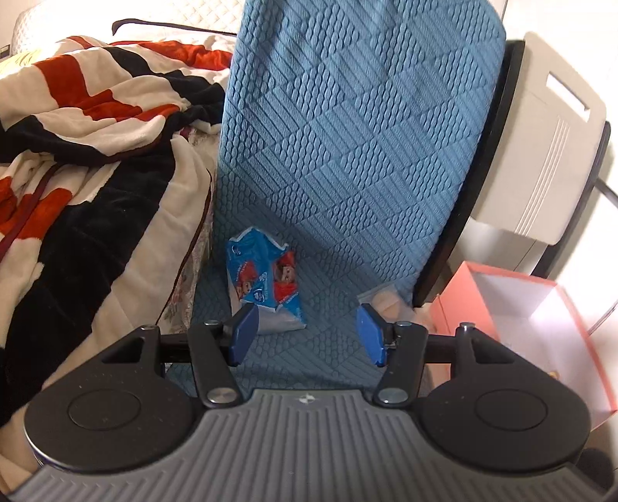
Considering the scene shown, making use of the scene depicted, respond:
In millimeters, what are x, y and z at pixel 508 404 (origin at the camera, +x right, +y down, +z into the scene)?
(47, 38, 47)

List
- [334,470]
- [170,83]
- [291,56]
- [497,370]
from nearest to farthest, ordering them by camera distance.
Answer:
1. [334,470]
2. [497,370]
3. [291,56]
4. [170,83]

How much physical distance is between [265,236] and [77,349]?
31.1 centimetres

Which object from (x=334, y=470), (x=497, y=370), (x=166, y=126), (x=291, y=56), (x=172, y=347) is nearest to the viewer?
(x=334, y=470)

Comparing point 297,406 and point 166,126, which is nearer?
point 297,406

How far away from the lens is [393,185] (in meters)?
0.395

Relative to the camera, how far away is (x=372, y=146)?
36.7 centimetres

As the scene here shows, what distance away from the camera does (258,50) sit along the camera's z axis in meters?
0.296

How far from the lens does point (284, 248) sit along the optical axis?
436mm

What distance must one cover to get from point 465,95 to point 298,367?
0.427 metres

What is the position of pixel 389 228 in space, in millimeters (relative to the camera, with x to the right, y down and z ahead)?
(125, -22, 434)

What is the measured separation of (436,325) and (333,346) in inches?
7.84

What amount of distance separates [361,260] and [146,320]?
336mm

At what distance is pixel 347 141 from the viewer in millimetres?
365

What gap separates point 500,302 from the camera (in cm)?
47.8

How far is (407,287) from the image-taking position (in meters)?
0.481

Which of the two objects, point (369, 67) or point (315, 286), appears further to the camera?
point (315, 286)

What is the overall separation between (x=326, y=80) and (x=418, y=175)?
183mm

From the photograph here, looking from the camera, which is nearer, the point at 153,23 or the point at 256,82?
the point at 256,82

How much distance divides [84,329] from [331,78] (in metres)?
0.373

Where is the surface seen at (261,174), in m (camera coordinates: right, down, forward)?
(-0.064, -0.094, 0.391)

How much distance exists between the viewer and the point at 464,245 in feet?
3.550

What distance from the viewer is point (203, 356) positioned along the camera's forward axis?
7.8 centimetres
